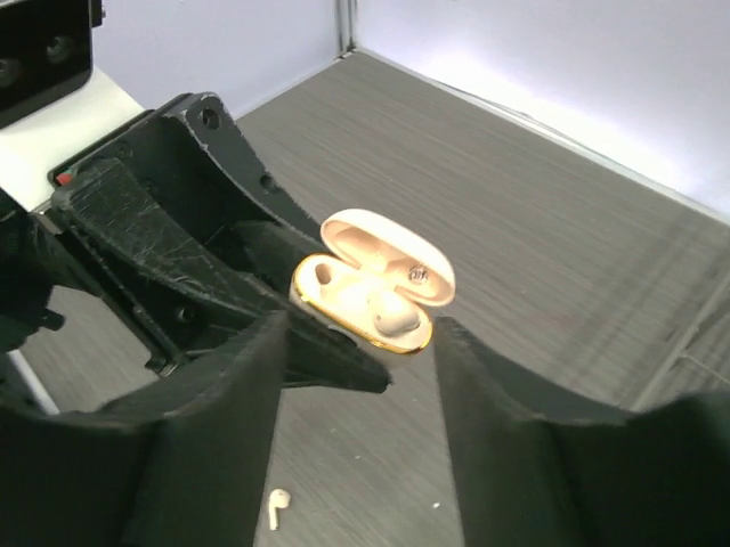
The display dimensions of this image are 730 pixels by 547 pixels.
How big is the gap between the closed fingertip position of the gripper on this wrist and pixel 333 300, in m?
0.01

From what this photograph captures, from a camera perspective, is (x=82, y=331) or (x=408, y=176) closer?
(x=82, y=331)

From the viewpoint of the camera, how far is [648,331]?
47.8 centimetres

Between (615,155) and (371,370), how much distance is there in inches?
25.22

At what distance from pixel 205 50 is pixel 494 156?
1.545 ft

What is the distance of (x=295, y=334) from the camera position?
0.15m

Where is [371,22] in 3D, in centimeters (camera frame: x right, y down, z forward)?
(0.9, -47.0, 83.1)

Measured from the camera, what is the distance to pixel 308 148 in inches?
26.34

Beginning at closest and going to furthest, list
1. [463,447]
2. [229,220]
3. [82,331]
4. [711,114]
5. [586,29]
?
[463,447] < [229,220] < [82,331] < [711,114] < [586,29]

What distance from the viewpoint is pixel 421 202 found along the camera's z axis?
0.60m

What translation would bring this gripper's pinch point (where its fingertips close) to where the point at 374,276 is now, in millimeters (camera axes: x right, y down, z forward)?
(6, -17, 10)

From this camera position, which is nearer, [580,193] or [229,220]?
[229,220]

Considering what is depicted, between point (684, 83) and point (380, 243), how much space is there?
58.2 cm

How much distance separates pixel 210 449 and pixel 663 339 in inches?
20.59

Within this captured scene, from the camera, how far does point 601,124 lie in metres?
0.64

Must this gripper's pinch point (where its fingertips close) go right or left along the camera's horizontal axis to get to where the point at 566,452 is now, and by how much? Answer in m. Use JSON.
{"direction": "right", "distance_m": 0.026}

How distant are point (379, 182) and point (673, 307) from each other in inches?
15.19

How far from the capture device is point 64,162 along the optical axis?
0.15m

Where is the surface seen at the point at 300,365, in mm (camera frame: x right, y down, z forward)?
(-24, 34, 163)

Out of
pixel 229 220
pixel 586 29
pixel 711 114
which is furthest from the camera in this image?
pixel 586 29

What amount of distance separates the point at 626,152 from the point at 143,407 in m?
0.72

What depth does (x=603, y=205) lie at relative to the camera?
0.58m

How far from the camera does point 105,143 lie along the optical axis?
0.16 metres

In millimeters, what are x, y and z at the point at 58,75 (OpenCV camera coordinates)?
(-103, -66, 148)

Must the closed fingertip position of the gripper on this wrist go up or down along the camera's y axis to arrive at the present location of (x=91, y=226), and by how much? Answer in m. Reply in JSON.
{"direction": "up", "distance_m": 0.032}

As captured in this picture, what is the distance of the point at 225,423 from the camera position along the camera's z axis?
8.8cm

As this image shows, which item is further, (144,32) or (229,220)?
(144,32)
